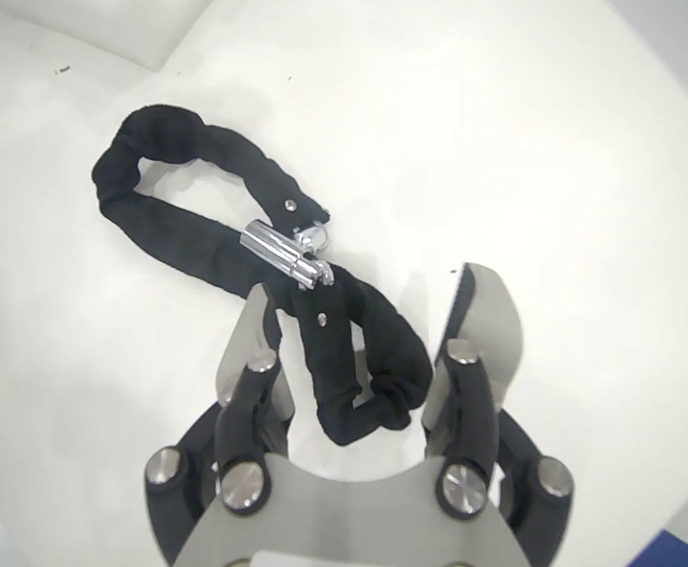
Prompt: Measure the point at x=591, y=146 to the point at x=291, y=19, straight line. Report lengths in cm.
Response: 22.3 centimetres

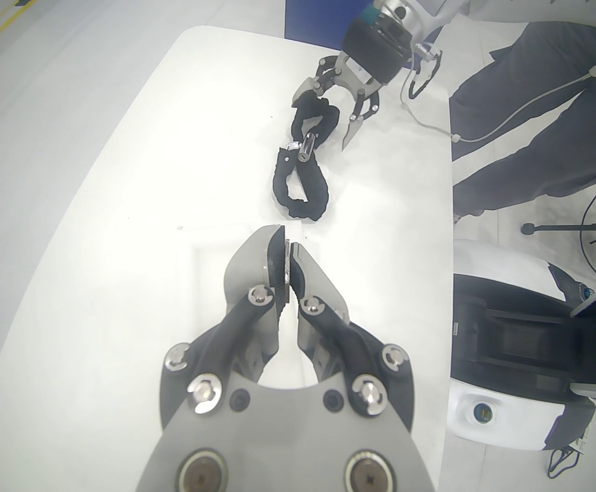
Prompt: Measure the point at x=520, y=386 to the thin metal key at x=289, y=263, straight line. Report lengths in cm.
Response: 86.1 centimetres

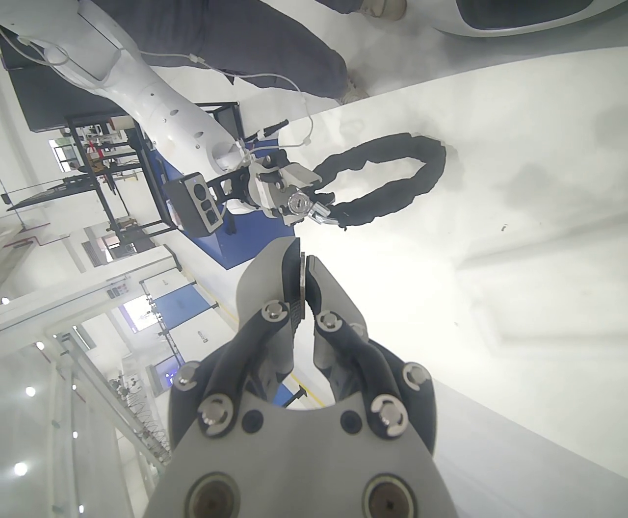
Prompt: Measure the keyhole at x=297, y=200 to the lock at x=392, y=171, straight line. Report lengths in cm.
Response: 27.9 centimetres

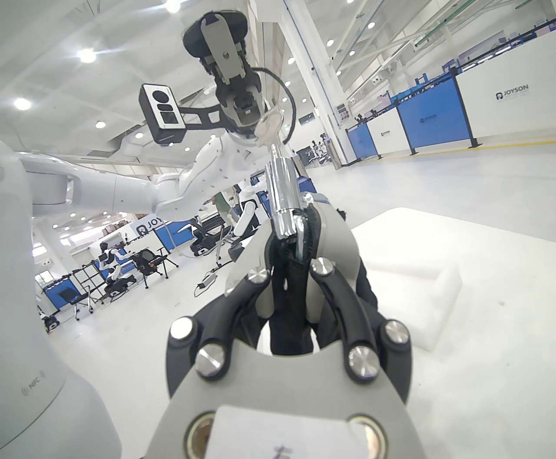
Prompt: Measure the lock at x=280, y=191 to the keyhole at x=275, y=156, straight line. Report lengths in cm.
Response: 2.6 centimetres

